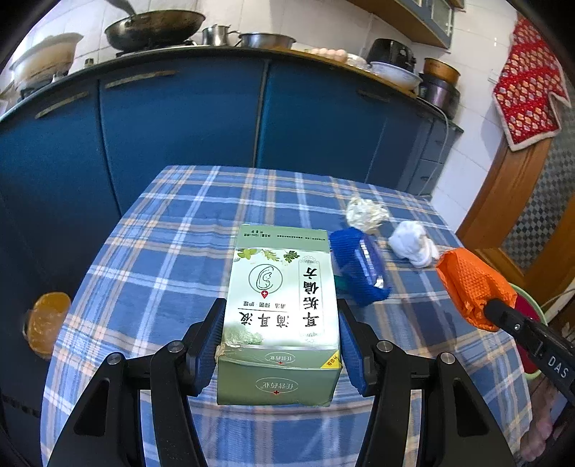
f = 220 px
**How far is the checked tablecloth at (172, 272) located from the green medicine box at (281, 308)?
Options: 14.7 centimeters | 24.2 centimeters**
14.7 centimeters

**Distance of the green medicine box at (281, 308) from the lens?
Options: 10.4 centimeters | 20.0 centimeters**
10.4 centimeters

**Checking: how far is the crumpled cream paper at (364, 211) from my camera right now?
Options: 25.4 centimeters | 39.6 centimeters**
25.4 centimeters

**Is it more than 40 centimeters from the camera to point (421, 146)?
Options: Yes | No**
Yes

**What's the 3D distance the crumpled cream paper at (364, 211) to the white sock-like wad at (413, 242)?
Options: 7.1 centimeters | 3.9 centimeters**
7.1 centimeters

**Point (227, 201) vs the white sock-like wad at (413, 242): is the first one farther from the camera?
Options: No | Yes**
Yes

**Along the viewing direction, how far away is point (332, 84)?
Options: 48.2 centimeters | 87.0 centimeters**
48.2 centimeters

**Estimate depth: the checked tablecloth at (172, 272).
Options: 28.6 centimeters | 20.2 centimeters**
20.2 centimeters

